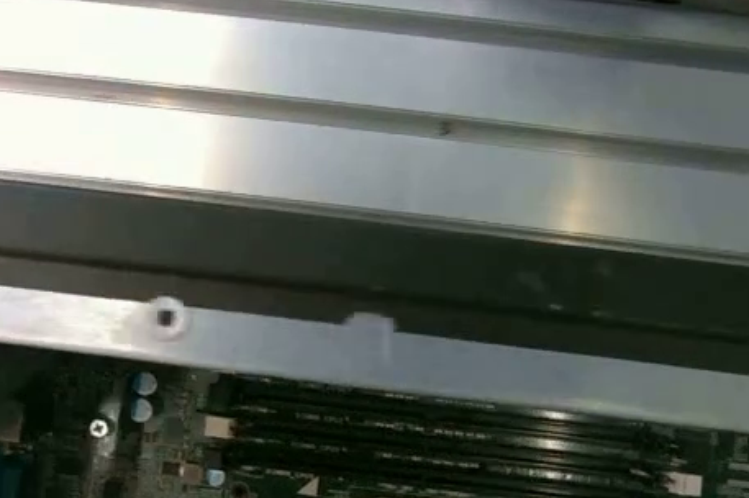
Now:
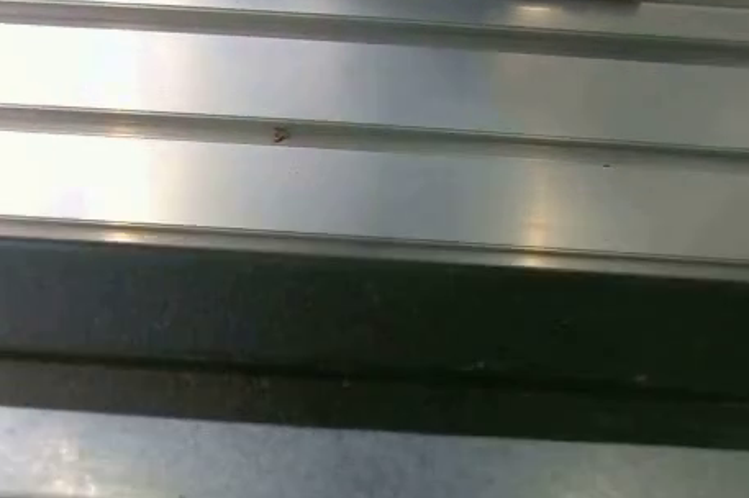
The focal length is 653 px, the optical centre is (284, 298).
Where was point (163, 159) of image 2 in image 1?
[342, 146]
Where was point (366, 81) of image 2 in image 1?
[530, 84]
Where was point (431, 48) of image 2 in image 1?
[591, 56]
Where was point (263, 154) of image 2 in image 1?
[433, 147]
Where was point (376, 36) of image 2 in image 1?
[540, 43]
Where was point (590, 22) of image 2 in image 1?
[742, 38]
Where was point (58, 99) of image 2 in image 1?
[249, 85]
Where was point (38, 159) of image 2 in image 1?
[229, 140]
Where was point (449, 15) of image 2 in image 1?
[610, 27]
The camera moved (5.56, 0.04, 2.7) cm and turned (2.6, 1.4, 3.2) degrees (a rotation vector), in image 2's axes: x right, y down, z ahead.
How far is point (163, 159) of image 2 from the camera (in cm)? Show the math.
Match in image 1: (342, 146)
Lens distortion: small
With the camera's turn undone = (342, 146) rotated by (-2.6, -1.4, -3.2) degrees = (318, 175)
Disparity in x = 318 - 163 = 155 px
Pixels from centre = 318 - 284 = 34 px
Depth = (focal length * move right - pixels from centre * move ahead) / disparity = (653 * 5.56 - 34 * 2.7) / 155 = (3630.68 - 91.8) / 155 = 3538.88 / 155 = 22.8 cm
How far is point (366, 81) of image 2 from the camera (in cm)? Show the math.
Match in image 1: (530, 84)
Lens distortion: small
With the camera's turn undone = (530, 84) rotated by (-2.6, -1.4, -3.2) degrees = (497, 105)
Disparity in x = 497 - 366 = 131 px
Pixels from centre = 497 - 284 = 213 px
Depth = (focal length * move right - pixels from centre * move ahead) / disparity = (653 * 5.56 - 213 * 2.7) / 131 = (3630.68 - 575.1) / 131 = 3055.58 / 131 = 23.3 cm
